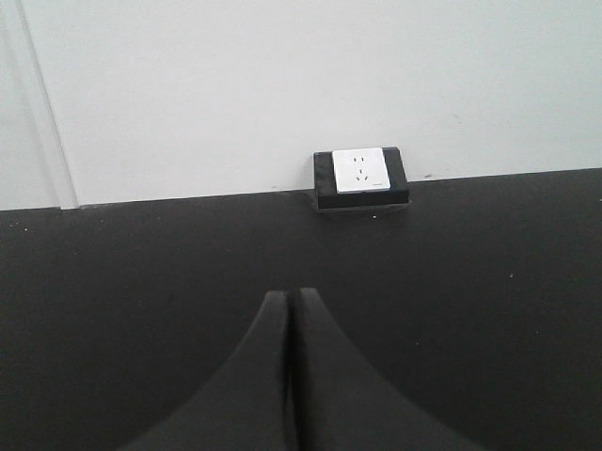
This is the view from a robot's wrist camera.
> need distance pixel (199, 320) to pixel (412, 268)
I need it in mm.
264 mm
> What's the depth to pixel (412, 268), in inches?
22.6 in
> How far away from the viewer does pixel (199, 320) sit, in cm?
50.6 cm
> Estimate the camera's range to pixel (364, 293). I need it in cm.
53.2 cm
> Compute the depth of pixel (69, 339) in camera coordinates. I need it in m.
0.490 m
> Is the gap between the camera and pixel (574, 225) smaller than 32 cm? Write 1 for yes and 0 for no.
0
